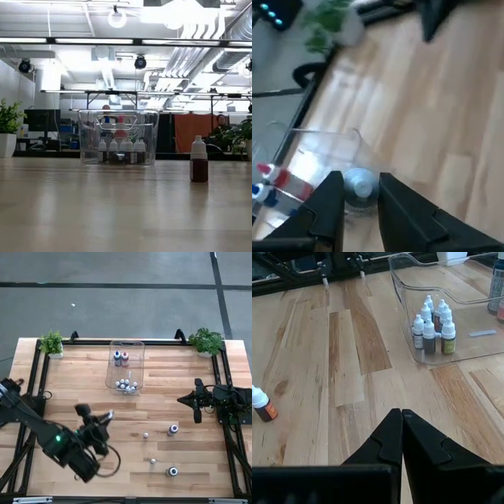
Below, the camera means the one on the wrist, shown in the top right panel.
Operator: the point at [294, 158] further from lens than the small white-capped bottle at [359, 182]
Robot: yes
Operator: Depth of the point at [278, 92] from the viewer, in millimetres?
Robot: 2638 mm
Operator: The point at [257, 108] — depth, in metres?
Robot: 2.691 m
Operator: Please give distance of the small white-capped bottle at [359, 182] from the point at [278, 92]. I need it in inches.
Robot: 108.0 in
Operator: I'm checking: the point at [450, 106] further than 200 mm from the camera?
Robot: yes
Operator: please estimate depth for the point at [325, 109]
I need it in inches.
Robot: 24.7 in
